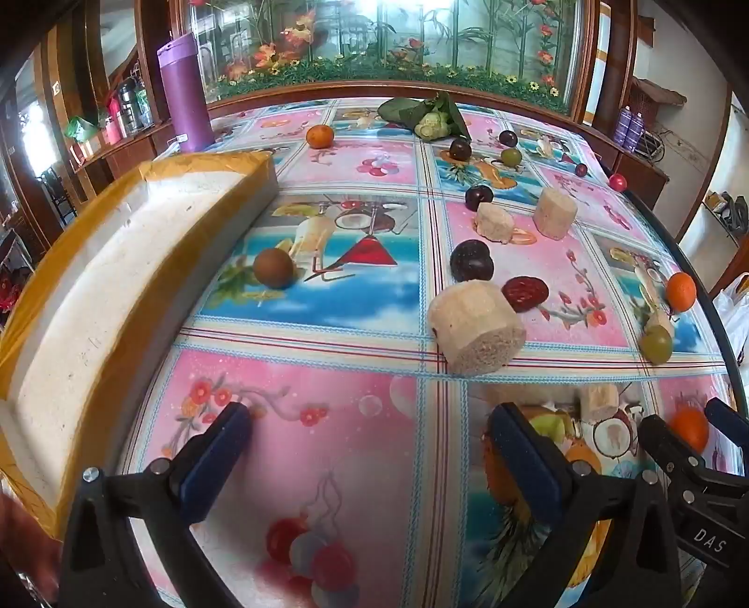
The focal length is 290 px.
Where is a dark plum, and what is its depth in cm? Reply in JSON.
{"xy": [472, 261], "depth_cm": 14.3}
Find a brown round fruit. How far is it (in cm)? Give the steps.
Location: (274, 266)
Endpoints: (265, 285), (283, 250)
Size in pixels = √((283 - 265)² + (285 - 250)²) = 39 px
Actual size ≈ 2.1 cm
Distance = focal length · actual size / size in pixels = 290 · 2.1 / 39 = 15.6 cm
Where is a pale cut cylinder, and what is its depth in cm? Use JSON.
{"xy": [475, 327], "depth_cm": 10.3}
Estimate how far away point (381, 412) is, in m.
0.114
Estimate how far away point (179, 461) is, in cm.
6.4
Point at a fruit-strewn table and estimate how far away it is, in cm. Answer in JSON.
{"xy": [356, 158], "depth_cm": 26.2}
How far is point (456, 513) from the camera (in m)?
0.088
